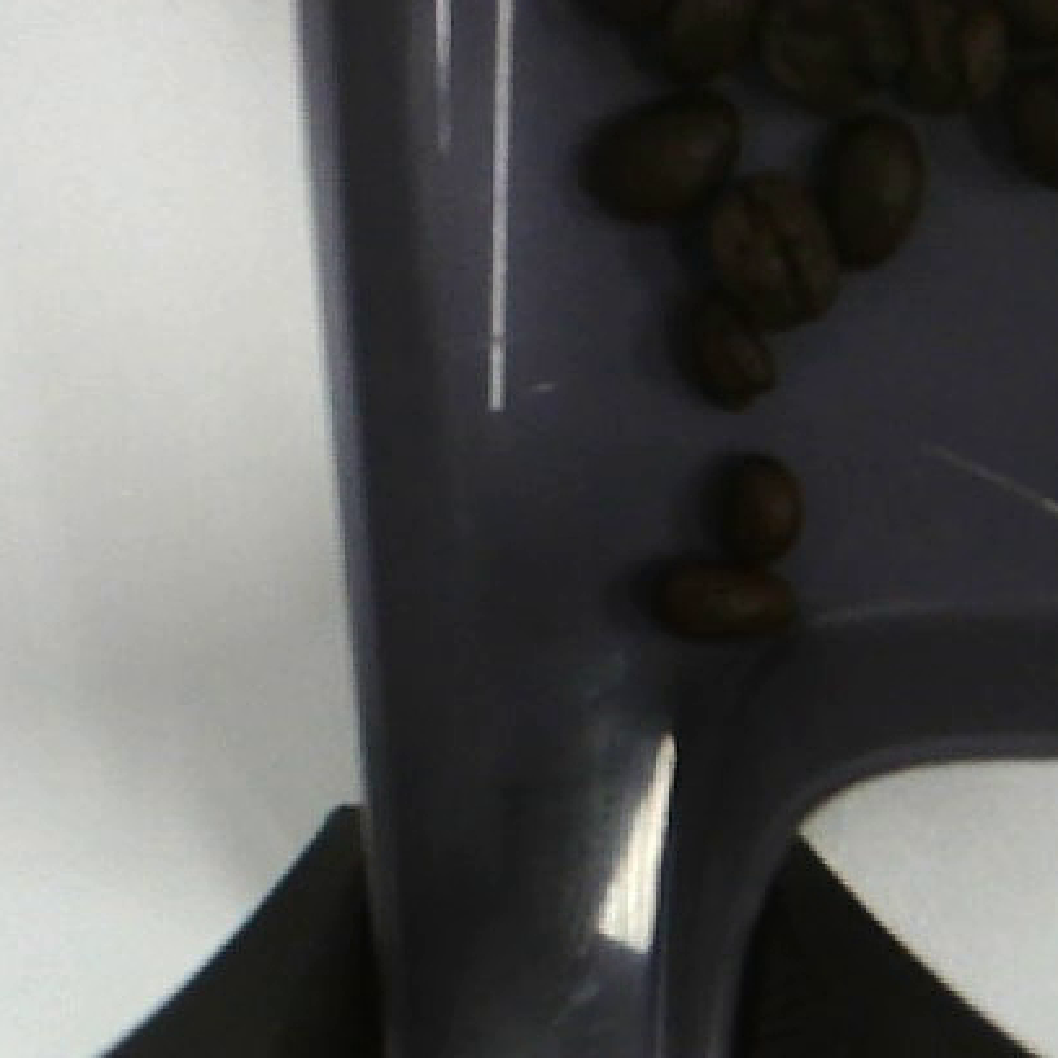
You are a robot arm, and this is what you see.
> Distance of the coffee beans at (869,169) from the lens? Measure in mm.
106 millimeters
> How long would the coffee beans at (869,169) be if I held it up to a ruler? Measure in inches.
0.5 inches
